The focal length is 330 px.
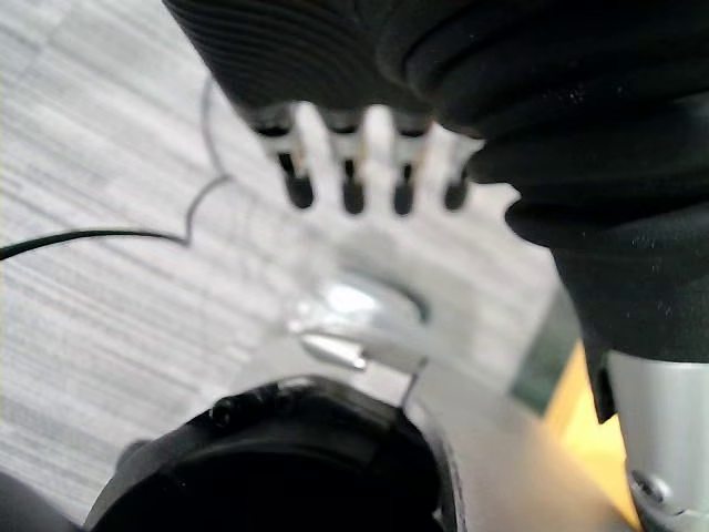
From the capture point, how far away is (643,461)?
0.091 m

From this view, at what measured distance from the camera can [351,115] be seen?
0.097 meters

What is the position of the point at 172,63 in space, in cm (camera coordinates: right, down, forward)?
(-28.2, -32.0, 49.8)

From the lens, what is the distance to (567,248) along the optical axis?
0.280 ft

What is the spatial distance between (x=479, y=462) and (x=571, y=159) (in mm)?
104

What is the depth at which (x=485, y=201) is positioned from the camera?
1.911 ft

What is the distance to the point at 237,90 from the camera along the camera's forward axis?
85 millimetres

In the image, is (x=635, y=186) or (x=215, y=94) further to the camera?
(x=215, y=94)

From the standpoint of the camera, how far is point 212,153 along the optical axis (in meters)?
0.506

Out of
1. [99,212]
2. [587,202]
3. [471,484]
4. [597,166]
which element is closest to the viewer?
[597,166]

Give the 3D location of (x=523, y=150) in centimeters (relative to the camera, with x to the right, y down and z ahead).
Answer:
(3.0, -2.4, 6.2)

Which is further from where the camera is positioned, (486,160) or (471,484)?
(471,484)

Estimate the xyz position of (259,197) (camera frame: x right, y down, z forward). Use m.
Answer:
(-0.158, -0.125, 0.517)

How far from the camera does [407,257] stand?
555mm

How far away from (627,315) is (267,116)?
10.3 centimetres

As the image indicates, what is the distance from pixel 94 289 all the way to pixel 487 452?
555 millimetres

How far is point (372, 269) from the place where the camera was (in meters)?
0.546

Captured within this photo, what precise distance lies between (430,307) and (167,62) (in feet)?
1.801

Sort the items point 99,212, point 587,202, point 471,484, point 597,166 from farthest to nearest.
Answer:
point 99,212, point 471,484, point 587,202, point 597,166

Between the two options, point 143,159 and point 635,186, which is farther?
point 143,159

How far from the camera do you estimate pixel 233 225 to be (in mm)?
508

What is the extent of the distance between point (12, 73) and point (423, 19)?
693 millimetres

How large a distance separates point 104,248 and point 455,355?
55.9 centimetres
